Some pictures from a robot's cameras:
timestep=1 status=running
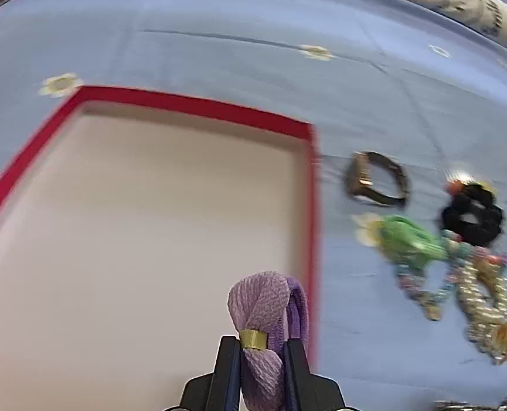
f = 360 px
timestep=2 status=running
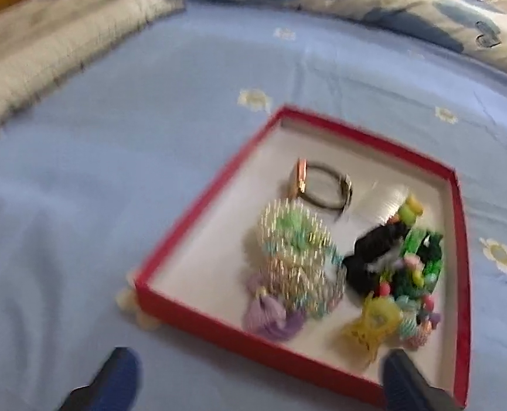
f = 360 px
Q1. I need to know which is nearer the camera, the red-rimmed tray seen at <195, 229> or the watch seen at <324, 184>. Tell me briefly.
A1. I'd say the red-rimmed tray.

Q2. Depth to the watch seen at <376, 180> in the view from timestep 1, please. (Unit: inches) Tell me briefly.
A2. It's 12.4 in away.

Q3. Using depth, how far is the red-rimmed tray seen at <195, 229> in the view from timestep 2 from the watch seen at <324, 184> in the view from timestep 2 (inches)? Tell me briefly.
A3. Roughly 5.6 in in a straight line.

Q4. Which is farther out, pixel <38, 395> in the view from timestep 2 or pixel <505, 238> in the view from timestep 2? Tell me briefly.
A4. Farther: pixel <505, 238> in the view from timestep 2

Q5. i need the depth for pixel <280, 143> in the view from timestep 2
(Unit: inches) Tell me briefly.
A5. Roughly 15.6 in.

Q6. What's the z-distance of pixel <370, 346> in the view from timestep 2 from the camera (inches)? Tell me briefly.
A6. That's 8.3 in.

